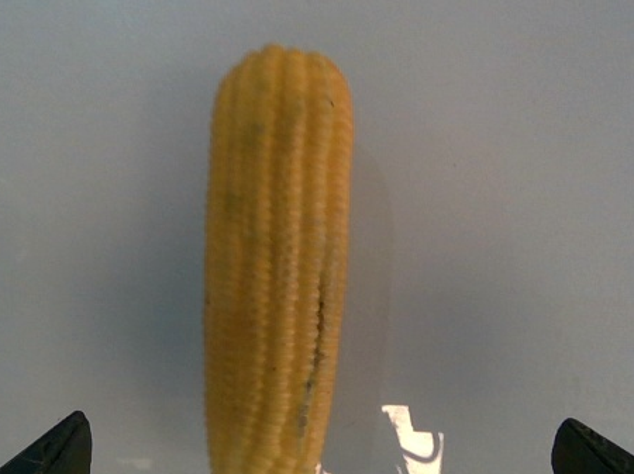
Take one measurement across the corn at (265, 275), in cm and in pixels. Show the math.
Physical span: about 4.5 cm
Edge pixels: (206, 273), (344, 279)
Apparent span = sqrt((344 - 206)^2 + (279 - 273)^2) = 138 px
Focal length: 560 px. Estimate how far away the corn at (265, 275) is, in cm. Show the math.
Depth = focal length * physical span / apparent span = 560 * 4.5 / 138 = 18.3 cm
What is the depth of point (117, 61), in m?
0.232
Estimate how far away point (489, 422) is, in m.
0.218
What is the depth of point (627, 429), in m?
0.214
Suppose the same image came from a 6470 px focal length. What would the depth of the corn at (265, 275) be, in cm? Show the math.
Depth = focal length * physical span / apparent span = 6470 * 4.5 / 138 = 211.0 cm
